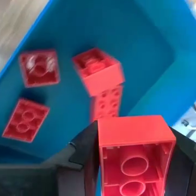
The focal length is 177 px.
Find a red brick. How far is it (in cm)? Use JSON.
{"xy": [131, 132], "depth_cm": 7.9}
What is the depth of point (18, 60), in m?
0.182
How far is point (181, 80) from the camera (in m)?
0.237
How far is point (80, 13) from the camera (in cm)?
18.3
